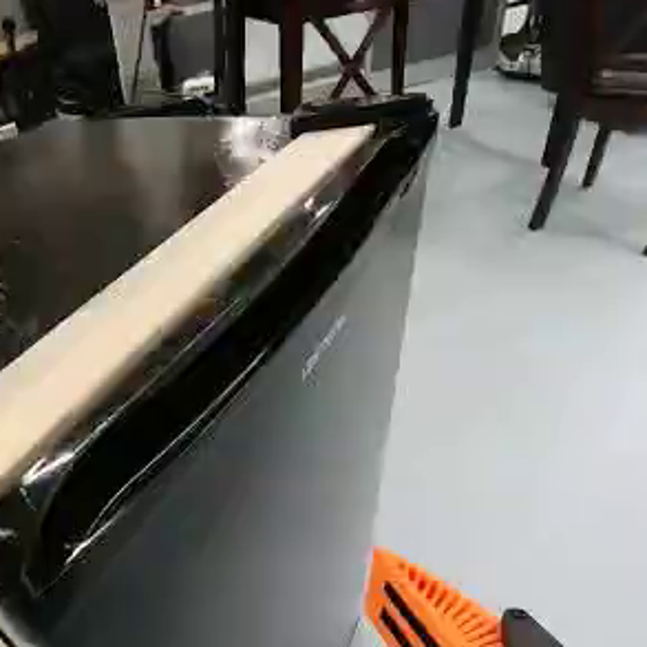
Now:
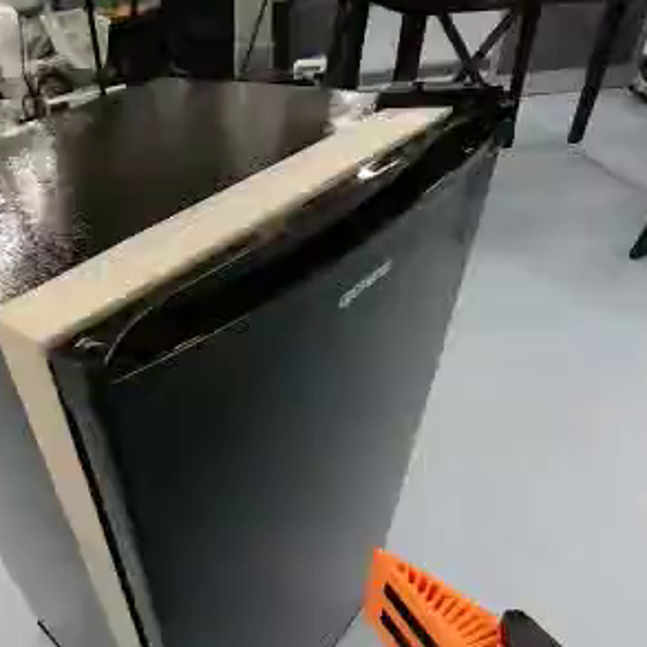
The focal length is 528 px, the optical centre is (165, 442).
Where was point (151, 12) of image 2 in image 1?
[29, 47]
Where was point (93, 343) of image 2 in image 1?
[6, 532]
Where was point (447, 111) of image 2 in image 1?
[369, 130]
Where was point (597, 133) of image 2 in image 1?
[474, 115]
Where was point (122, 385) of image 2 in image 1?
[55, 587]
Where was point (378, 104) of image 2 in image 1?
[293, 130]
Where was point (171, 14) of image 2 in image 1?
[49, 47]
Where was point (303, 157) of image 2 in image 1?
[230, 203]
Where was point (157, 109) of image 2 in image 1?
[55, 151]
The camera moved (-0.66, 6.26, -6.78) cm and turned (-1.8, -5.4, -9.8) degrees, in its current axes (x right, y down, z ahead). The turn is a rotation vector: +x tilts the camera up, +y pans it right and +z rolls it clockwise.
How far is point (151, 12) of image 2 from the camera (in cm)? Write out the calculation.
Same point in image 1: (29, 47)
Lens distortion: small
With the camera's turn undone = (29, 47) rotated by (1.8, 5.4, 9.8) degrees = (149, 13)
Shift in x = 149 - 151 = -2 px, too small to triangulate
Depth by eye ≈ 230.6 cm
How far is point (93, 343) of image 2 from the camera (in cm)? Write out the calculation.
Same point in image 1: (6, 532)
Lens distortion: small
With the camera's turn undone = (6, 532) rotated by (1.8, 5.4, 9.8) degrees = (48, 490)
Shift in y = 490 - 343 = 147 px
Pixels from centre = 490 - 442 = 48 px
Depth = (focal length × move down - pixels from centre × move ahead) / shift = (528 × 6.26 - 48 × (-6.78)) / 147 = (3305.28 - (-325.44)) / 147 = 3630.72 / 147 = 24.7 cm
